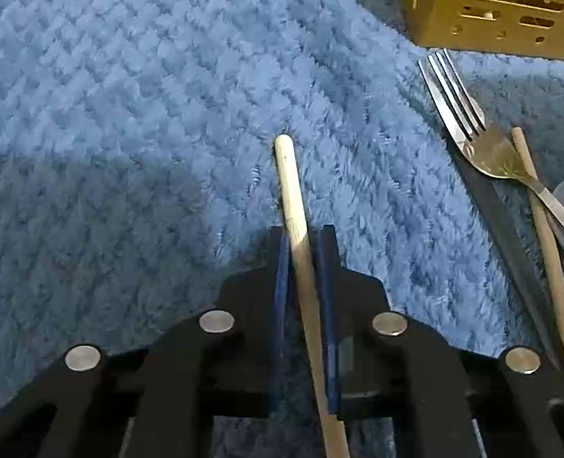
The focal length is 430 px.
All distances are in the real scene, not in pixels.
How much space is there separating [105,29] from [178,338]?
0.143 metres

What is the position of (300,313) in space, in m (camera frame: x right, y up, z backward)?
(0.005, -0.024, -0.120)

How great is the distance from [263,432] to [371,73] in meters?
0.132

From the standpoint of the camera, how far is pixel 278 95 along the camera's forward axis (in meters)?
0.150

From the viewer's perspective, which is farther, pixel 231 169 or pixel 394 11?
pixel 394 11

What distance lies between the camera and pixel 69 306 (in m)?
0.121

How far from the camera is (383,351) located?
76 millimetres

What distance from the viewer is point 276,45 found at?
0.158 m

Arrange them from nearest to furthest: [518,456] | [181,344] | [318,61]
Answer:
[518,456], [181,344], [318,61]

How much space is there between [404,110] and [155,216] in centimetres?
9.6

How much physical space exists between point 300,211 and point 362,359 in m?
0.065

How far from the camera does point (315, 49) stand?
0.521ft

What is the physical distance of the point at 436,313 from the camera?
126mm

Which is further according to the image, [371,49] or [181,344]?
[371,49]

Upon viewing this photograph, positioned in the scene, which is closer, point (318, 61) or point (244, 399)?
point (244, 399)

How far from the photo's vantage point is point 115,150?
0.458ft

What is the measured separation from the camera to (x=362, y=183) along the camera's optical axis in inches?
5.50

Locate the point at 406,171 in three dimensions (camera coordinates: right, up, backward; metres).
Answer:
(0.043, 0.019, -0.142)

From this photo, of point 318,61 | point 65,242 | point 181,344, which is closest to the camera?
point 181,344

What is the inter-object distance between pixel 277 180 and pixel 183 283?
0.045m

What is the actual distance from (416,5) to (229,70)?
83mm

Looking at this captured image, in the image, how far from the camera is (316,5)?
0.168 metres

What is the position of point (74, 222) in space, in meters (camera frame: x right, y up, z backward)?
(-0.067, -0.001, -0.130)
